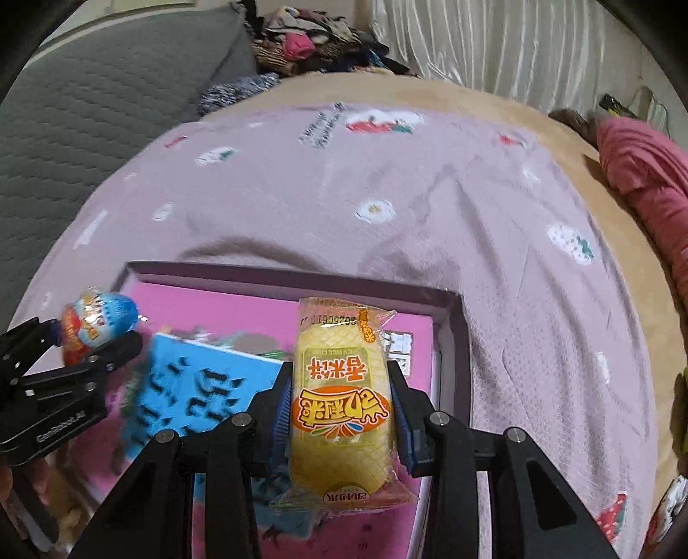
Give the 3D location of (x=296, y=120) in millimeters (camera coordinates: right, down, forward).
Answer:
(-87, -346, 417)

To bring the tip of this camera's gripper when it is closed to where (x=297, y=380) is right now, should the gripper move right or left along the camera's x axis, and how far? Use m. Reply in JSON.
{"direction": "left", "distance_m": 0.018}

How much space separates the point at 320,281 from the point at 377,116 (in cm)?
42.1

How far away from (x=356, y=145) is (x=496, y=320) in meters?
0.30

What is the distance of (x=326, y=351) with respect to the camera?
0.11 metres

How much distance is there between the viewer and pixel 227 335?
18.4cm

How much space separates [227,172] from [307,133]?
151 mm

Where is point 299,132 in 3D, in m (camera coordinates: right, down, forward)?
(-0.071, -0.283, 0.375)

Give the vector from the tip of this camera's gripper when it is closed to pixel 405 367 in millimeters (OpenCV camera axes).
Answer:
(39, 5, 31)

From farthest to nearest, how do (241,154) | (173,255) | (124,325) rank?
1. (241,154)
2. (173,255)
3. (124,325)

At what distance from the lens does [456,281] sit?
0.19 m

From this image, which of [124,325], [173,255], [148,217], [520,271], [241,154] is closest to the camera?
[124,325]

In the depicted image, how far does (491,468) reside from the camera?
0.06 meters

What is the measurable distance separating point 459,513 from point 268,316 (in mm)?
174

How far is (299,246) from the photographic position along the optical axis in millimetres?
216

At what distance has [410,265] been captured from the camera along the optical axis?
19.8 cm

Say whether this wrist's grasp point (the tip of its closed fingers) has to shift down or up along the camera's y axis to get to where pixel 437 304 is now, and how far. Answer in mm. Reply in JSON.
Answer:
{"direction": "up", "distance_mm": 34}

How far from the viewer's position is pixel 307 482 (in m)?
0.08

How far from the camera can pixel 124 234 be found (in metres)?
0.27

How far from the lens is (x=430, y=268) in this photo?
196mm

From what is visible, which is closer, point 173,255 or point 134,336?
point 134,336

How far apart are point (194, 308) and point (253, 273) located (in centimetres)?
6.5

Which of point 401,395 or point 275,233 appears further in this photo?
point 275,233

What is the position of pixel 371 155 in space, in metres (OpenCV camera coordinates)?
(0.039, -0.188, 0.305)

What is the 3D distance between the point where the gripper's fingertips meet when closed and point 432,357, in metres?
0.07

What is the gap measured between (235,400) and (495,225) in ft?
0.88

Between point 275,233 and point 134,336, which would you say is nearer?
point 134,336
